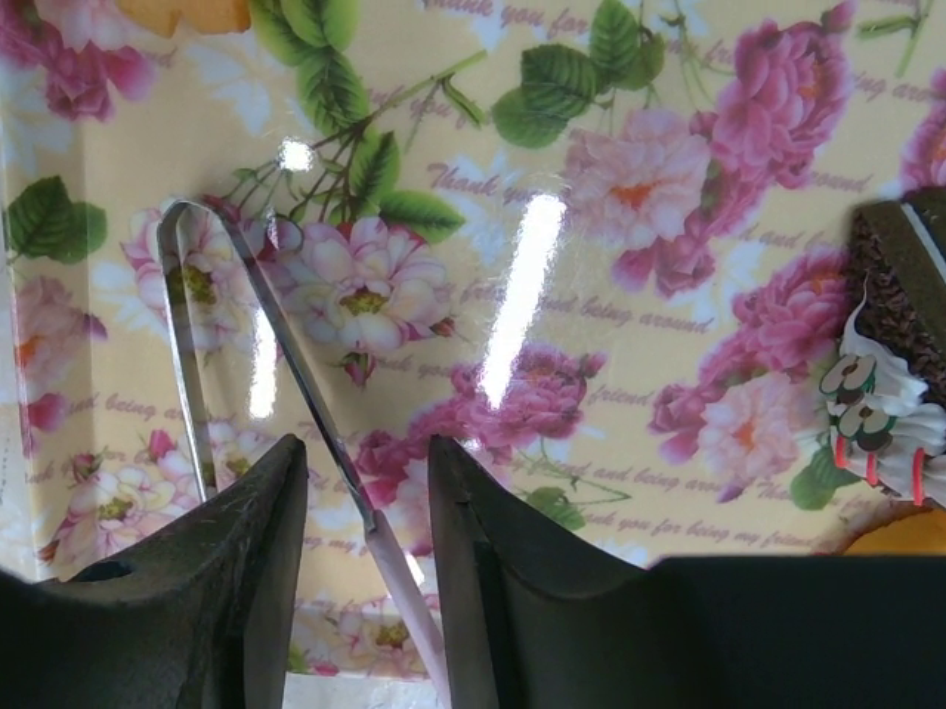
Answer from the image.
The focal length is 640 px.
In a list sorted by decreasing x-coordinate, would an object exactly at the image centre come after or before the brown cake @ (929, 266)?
after

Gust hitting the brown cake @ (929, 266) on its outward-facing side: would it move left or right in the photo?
left

